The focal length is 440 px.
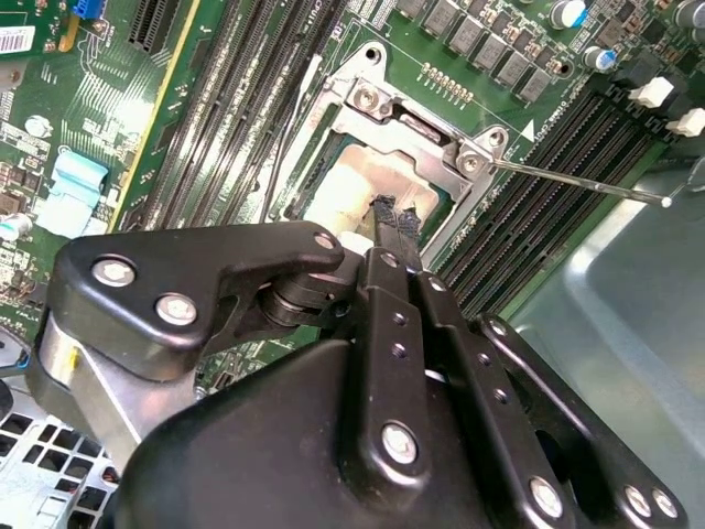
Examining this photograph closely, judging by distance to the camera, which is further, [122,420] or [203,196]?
[203,196]

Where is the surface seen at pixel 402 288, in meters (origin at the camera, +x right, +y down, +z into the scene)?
(0.013, 0.007, 0.113)

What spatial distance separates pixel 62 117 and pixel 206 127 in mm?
53

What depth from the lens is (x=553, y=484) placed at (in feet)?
0.224

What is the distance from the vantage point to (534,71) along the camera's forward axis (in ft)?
0.491

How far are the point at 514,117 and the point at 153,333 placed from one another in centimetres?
14.9

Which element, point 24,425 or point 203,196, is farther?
point 24,425

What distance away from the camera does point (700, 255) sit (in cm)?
14.8

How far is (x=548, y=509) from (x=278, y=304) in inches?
2.74

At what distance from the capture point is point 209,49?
0.144m

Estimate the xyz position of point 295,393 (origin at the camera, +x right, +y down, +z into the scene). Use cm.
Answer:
(-0.9, 2.1, 7.1)

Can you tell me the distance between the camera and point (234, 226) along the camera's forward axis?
99mm

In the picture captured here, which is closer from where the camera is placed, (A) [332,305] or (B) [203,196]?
(A) [332,305]

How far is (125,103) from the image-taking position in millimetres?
156

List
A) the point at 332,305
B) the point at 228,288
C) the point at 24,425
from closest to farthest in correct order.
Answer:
1. the point at 228,288
2. the point at 332,305
3. the point at 24,425

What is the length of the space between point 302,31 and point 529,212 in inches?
4.37

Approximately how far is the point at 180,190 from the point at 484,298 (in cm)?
13.8

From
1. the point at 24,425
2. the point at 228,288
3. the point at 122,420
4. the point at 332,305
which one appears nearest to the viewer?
the point at 122,420

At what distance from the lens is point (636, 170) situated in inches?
6.82

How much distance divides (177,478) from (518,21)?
163 mm

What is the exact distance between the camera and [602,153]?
0.549ft

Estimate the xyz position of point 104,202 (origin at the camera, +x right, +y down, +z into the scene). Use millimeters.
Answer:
(-99, -24, 174)

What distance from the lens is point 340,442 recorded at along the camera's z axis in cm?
6.5
